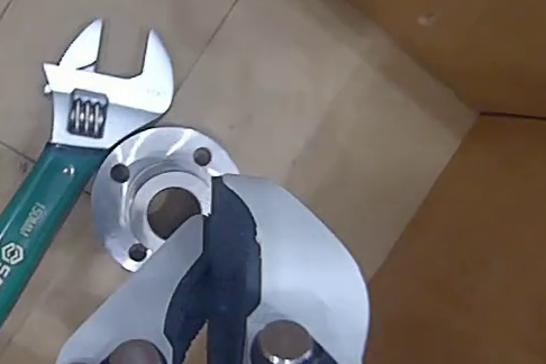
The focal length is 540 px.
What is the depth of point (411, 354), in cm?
18.4
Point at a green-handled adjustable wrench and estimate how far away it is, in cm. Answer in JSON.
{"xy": [94, 110], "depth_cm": 17.9}
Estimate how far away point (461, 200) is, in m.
0.202
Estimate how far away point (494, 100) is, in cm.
19.6
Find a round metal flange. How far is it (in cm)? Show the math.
Pixel: (154, 180)
Endpoints: (97, 230), (213, 139)
Size in the image = sqrt((213 - 97)^2 + (230 - 139)^2) = 147 px
True size: about 5.2 cm
Depth = focal length * true size / size in the image = 540 * 5.2 / 147 = 19.1 cm
